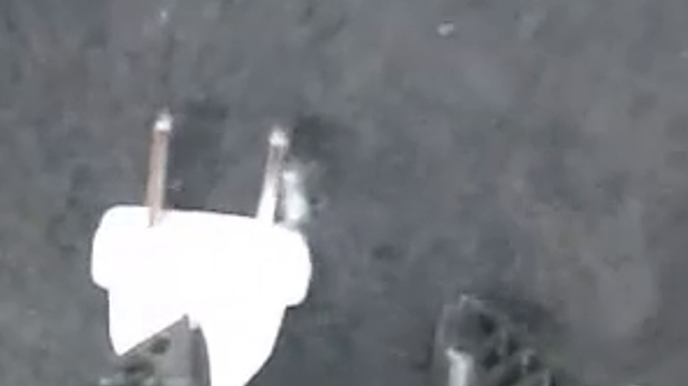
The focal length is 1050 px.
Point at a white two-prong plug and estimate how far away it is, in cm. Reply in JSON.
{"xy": [226, 273], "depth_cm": 12.3}
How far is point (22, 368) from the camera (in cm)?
13.0
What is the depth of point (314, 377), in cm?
13.5
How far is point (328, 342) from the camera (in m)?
0.134
